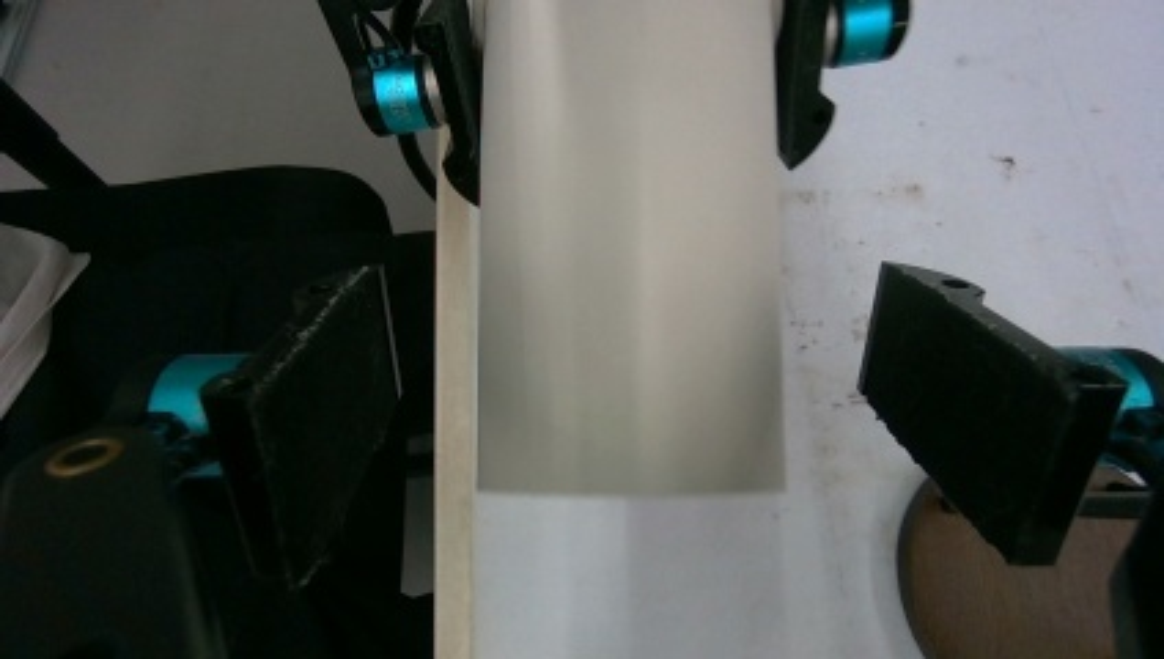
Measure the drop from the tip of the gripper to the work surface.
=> 14.0 cm
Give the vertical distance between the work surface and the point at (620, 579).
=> 0.0 cm
